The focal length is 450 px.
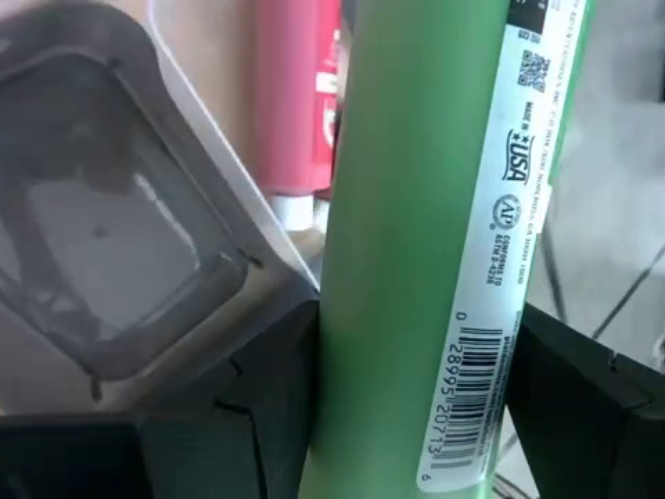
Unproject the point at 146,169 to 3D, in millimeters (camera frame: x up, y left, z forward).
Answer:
(48, 111, 280)

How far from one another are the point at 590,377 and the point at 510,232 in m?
0.03

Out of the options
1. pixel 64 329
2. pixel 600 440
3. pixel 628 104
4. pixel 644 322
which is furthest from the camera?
pixel 644 322

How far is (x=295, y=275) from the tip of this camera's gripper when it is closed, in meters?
0.17

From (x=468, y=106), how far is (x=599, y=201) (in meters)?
2.56

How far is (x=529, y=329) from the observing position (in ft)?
0.27

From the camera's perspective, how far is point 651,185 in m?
2.50

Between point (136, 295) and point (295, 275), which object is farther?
point (136, 295)

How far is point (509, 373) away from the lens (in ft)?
0.29

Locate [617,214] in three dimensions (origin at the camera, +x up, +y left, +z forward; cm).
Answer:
(19.7, -158.8, 236.5)

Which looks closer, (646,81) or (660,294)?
(646,81)

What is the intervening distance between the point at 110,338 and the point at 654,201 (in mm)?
3122

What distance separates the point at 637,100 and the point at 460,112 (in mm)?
2743

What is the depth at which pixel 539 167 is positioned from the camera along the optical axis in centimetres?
7.7

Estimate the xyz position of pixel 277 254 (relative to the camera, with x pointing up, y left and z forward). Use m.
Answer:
(-0.003, 0.031, 0.264)

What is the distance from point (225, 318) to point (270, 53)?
0.565 feet

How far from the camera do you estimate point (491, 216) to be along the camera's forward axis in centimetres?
7.6

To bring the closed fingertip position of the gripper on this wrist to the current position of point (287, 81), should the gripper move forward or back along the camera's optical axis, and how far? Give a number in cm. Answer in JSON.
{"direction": "forward", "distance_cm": 15.5}

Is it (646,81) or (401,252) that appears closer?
(401,252)

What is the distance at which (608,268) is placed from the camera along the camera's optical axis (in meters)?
2.46

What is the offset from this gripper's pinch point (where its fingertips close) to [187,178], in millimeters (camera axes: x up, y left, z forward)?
(62, 111, 185)

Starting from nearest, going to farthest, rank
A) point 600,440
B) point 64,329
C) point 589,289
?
point 600,440 < point 64,329 < point 589,289

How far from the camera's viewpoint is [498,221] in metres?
0.08

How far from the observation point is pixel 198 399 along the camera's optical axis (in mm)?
64

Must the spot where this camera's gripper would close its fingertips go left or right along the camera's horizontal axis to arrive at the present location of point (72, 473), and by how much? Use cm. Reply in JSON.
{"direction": "left", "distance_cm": 4.1}

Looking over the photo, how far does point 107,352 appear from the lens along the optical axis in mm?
296

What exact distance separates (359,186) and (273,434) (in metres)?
0.04
